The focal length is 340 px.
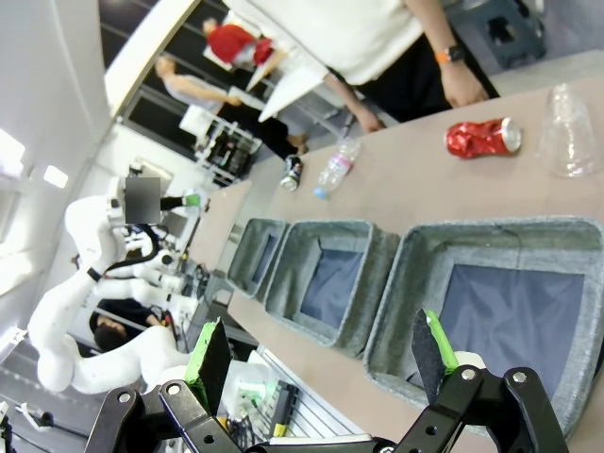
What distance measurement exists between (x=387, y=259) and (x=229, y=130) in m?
5.578

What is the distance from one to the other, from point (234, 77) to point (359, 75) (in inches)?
237.89

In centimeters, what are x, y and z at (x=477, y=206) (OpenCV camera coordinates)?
(27.0, -4.3, 47.6)

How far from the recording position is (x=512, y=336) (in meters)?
0.341

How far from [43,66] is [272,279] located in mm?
2903

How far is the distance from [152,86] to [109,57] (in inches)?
44.91

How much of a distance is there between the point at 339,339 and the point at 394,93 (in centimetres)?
63.5

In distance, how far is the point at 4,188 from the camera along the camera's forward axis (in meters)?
2.318

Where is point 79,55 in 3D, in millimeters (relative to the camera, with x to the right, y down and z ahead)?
(-2268, -1855, 2695)

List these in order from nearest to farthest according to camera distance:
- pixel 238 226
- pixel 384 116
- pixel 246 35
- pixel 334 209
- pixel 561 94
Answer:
pixel 561 94
pixel 334 209
pixel 238 226
pixel 384 116
pixel 246 35

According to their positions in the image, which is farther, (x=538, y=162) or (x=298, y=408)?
(x=298, y=408)

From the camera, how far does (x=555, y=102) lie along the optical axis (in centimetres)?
39.5

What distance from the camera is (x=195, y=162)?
6.613 meters

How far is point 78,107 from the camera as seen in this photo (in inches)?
140.13

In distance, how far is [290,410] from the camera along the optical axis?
866mm

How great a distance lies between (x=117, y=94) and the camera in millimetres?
5600

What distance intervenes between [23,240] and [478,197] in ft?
15.410

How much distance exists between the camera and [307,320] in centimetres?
72.2

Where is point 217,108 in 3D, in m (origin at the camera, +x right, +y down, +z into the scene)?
(-0.855, -1.324, 3.375)

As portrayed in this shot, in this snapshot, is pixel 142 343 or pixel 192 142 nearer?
pixel 142 343

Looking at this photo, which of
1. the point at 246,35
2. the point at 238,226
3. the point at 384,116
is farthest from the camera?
the point at 246,35

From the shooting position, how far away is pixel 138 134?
609.8cm

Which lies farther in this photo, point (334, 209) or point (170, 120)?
point (170, 120)
